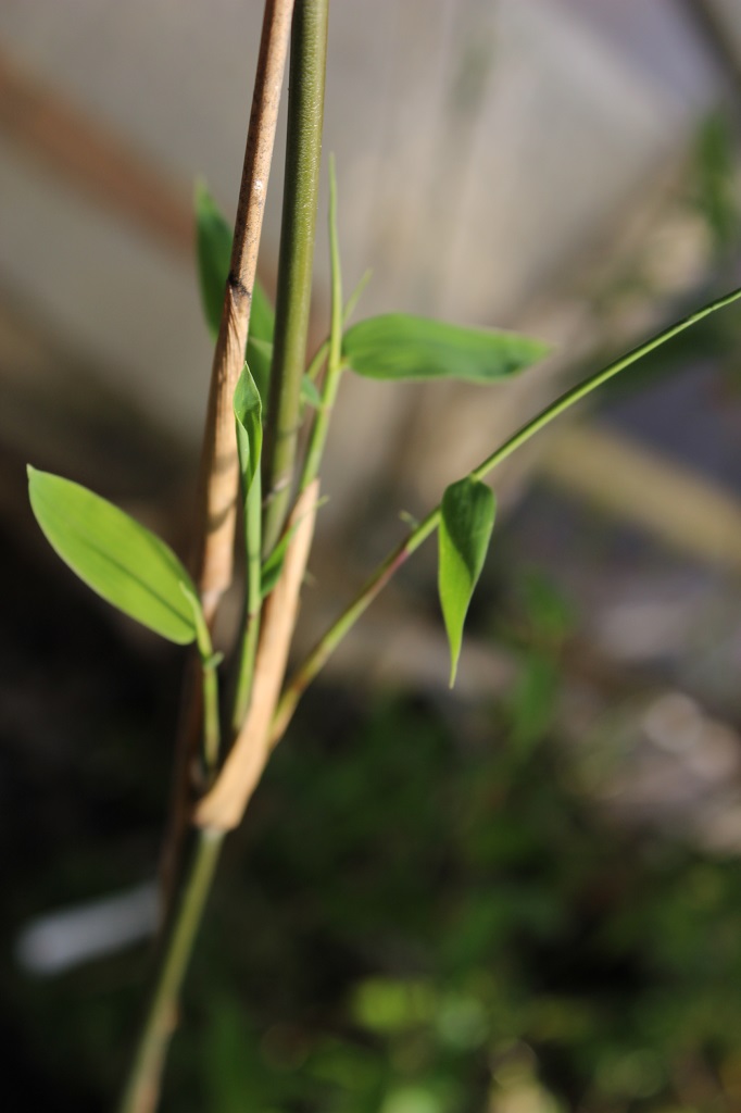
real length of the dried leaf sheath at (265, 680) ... 9.0 cm
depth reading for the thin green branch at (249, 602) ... 34.9 cm
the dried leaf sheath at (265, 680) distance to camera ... 36.8 cm
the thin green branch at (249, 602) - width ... 0.4 cm
